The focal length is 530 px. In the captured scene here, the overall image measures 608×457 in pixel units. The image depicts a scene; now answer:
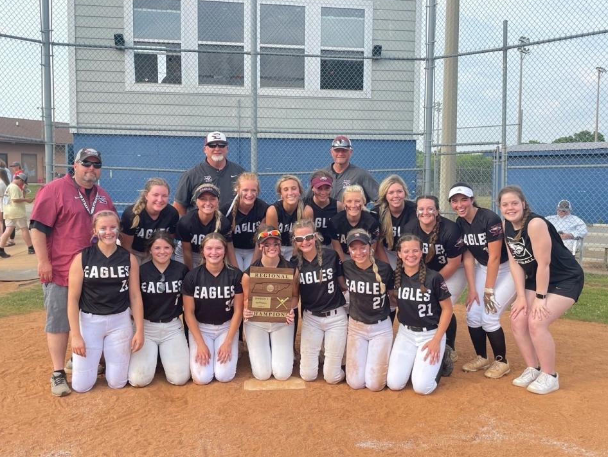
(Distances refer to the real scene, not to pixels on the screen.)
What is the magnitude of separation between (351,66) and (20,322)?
22.0 feet

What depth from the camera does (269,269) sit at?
167 inches

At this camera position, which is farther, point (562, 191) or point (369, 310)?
point (562, 191)

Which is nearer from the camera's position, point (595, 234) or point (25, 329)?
point (25, 329)

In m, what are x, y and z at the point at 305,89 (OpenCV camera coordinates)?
(0.03, -2.51, 9.58)

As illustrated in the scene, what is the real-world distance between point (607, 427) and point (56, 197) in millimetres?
4257

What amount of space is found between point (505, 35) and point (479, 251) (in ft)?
11.5

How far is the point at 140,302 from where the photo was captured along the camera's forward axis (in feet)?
13.8

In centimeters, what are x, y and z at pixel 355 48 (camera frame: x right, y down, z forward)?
(91, -322, 950)

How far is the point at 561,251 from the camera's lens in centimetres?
411

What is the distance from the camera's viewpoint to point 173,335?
4389mm

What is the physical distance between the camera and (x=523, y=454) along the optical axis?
124 inches

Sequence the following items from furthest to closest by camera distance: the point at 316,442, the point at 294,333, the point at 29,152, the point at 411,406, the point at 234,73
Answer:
the point at 29,152, the point at 234,73, the point at 294,333, the point at 411,406, the point at 316,442

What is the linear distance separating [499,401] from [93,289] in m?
3.16

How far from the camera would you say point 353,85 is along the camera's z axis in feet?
31.8

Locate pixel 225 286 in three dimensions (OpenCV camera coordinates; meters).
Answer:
(-0.64, 0.47, 4.32)

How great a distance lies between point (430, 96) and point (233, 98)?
3.93m

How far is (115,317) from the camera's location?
162 inches

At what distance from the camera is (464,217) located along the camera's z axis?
4.52 m

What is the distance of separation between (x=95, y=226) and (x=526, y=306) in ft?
11.1

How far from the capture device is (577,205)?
43.1ft

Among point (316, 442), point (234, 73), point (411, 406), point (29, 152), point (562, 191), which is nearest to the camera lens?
point (316, 442)
